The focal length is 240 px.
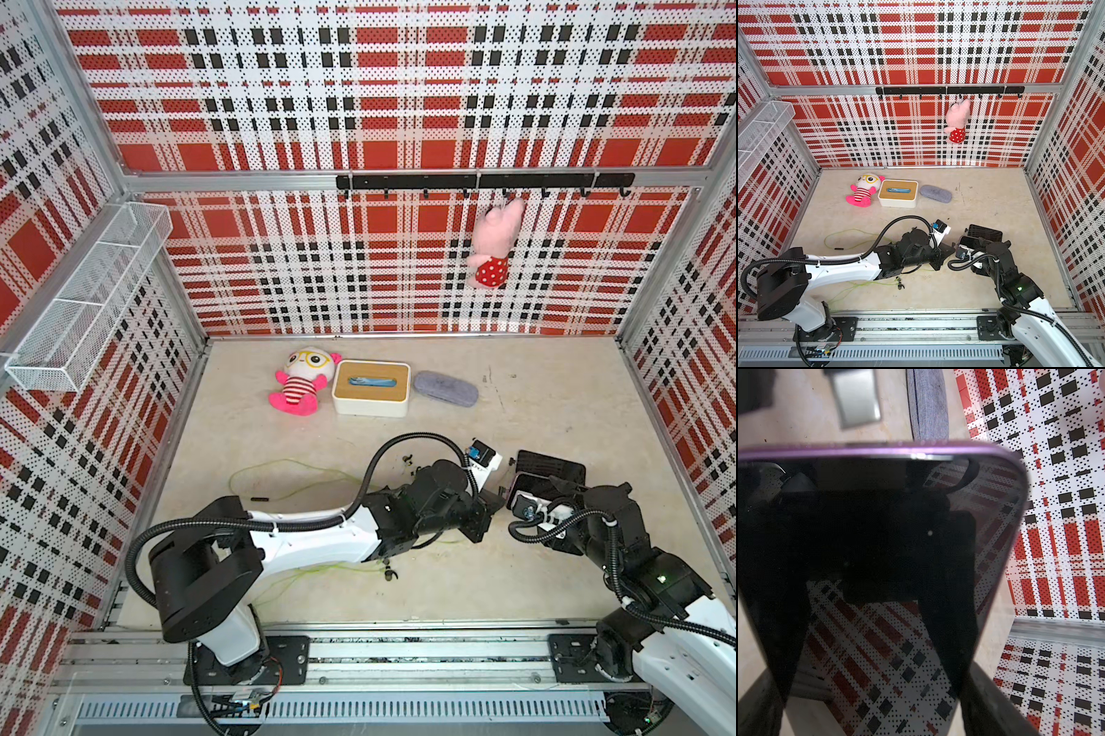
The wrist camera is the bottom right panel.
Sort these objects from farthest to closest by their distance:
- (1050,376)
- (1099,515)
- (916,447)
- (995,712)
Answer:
(1099,515)
(1050,376)
(995,712)
(916,447)

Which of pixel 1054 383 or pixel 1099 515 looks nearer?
pixel 1054 383

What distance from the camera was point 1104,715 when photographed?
1.589ft

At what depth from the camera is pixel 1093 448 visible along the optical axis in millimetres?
528

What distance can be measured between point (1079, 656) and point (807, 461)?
0.700m

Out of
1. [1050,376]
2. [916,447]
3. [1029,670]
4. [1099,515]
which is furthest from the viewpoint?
[1029,670]

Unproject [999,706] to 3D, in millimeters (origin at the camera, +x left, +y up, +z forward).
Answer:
(-22, -43, 78)

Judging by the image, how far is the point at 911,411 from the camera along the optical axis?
14.06 inches

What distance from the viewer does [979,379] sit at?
22.20 inches

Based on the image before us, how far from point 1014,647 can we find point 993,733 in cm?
65.2

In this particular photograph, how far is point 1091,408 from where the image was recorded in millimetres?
507

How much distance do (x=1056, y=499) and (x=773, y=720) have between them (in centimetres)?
62.8

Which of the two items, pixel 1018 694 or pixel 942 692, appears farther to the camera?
pixel 1018 694

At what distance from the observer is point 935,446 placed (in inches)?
2.21

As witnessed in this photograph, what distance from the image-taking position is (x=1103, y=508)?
1.816 ft

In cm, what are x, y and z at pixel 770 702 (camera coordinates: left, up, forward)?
(5.3, -4.9, 7.4)

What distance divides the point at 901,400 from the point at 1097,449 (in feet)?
1.289

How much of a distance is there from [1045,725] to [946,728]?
0.483m

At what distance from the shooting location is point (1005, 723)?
71 mm

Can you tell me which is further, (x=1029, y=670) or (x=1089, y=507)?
(x=1029, y=670)

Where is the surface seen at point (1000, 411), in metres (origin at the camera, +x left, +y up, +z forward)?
(-0.166, 0.291, 0.571)

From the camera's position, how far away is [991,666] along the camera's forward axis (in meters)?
0.520
